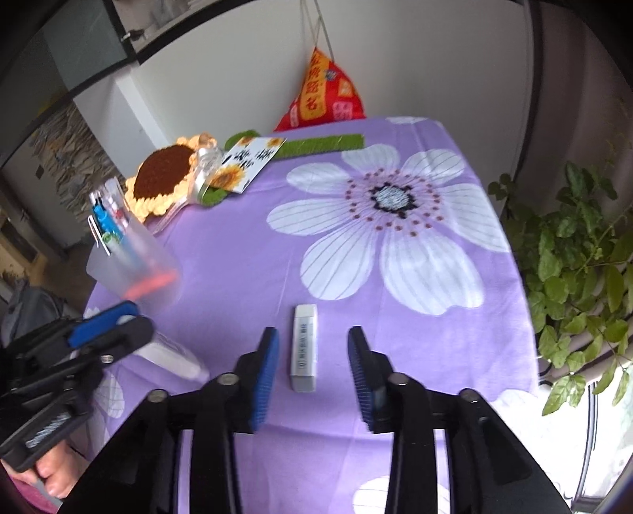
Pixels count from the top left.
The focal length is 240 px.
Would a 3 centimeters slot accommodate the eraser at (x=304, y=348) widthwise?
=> Yes
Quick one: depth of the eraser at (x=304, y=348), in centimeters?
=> Approx. 16.4 centimeters
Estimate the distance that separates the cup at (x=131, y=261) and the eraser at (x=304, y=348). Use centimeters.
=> Approx. 16.9 centimeters
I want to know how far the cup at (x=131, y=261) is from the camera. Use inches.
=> Approx. 6.8 inches
